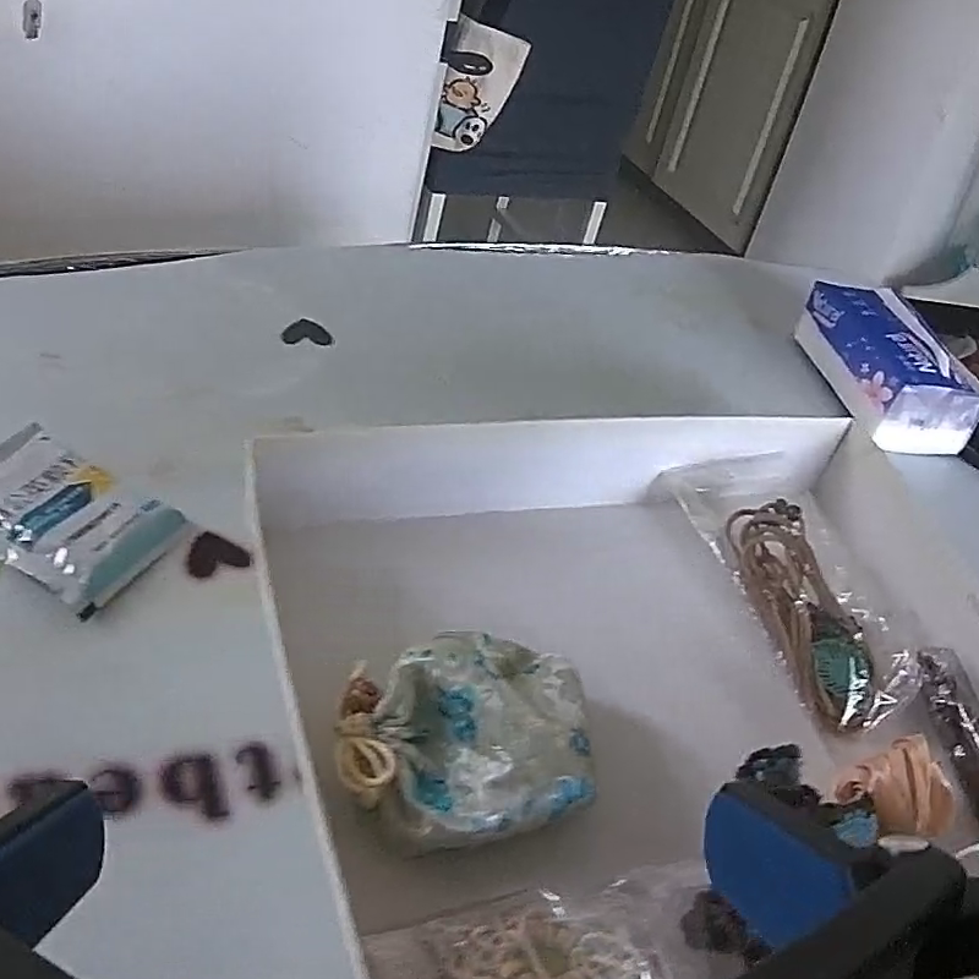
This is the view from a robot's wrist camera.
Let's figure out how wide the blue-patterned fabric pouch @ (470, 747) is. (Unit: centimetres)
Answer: 8.1 centimetres
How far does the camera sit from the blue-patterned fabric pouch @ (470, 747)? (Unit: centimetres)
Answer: Somewhere near 28.0 centimetres.
